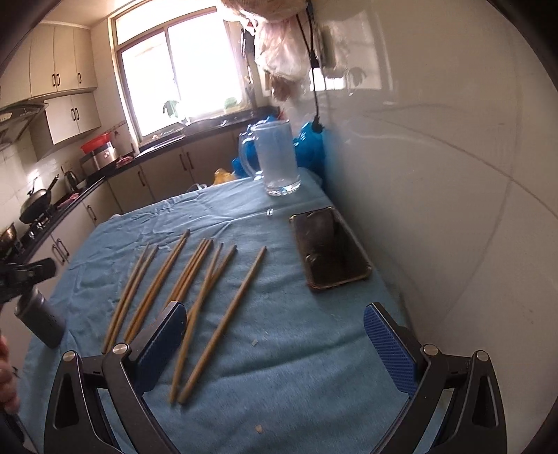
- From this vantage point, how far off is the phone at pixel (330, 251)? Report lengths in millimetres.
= 281
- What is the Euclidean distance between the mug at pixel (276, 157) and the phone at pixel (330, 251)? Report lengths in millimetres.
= 239
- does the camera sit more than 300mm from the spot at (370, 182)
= Yes.
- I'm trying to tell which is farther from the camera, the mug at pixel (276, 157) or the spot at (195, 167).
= spot at (195, 167)
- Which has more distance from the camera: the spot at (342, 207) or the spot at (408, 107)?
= spot at (342, 207)
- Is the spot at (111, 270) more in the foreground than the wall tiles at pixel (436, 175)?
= No.
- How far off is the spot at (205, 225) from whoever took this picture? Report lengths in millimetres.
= 407
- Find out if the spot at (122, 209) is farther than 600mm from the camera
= Yes.
